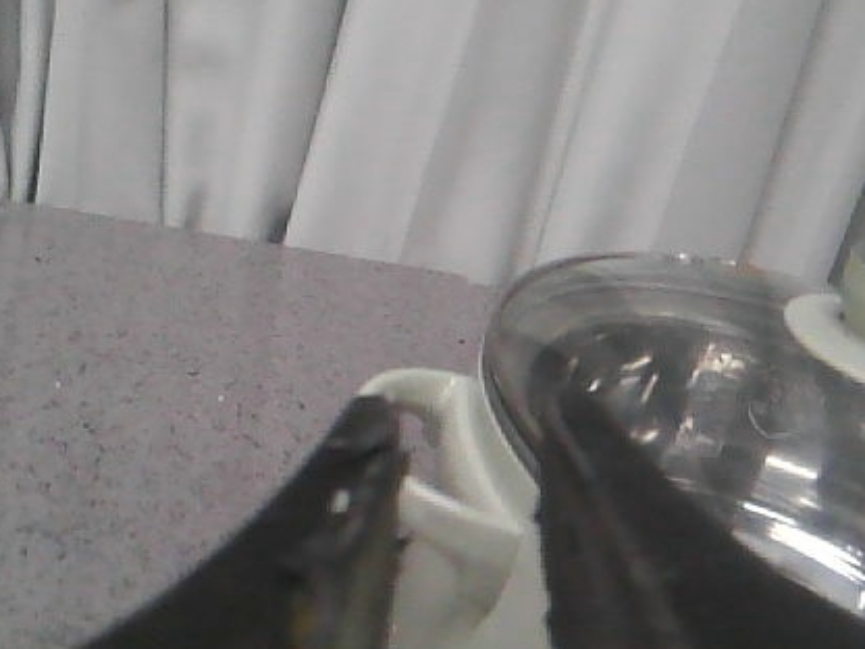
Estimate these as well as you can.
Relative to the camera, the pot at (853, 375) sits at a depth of 27.2 centimetres.
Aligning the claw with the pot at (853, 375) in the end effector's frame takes 10.4 centimetres right and 6.2 centimetres down.
